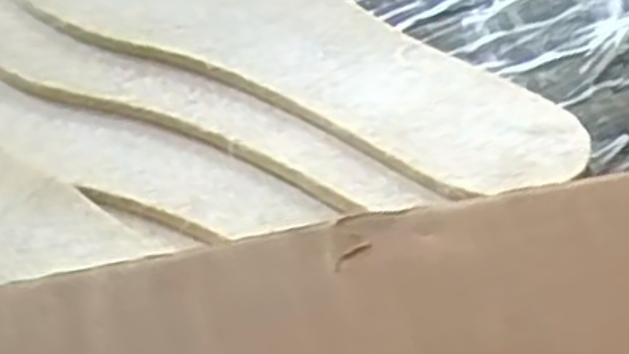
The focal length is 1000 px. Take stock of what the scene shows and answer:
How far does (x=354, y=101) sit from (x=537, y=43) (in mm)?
89

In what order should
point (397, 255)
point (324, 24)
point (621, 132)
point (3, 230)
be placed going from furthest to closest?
point (324, 24) > point (621, 132) > point (3, 230) > point (397, 255)

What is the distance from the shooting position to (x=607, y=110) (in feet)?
1.158

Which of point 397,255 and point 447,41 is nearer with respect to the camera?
point 397,255

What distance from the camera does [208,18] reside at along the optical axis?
0.382 m

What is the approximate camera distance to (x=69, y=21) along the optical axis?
1.247ft

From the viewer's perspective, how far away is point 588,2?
1.312ft

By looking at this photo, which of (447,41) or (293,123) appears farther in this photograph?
(447,41)

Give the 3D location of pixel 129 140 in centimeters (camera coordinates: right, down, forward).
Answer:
(-6.2, -1.2, 34.3)

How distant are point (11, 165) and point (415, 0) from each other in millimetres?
176

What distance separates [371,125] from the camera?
1.085 ft

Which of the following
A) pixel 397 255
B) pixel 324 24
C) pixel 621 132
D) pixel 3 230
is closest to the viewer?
pixel 397 255

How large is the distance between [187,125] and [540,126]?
0.391ft

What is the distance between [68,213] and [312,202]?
73 mm

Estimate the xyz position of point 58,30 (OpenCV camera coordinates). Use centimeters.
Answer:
(-9.5, -5.5, 38.2)

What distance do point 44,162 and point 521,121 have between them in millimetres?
158

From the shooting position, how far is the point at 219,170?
13.11 inches

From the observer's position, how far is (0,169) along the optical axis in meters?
0.324

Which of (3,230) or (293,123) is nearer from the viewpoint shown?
(3,230)

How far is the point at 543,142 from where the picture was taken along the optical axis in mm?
327

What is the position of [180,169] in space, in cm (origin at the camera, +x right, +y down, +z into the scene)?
(-4.3, -0.3, 33.0)

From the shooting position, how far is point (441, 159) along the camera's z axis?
0.319 metres
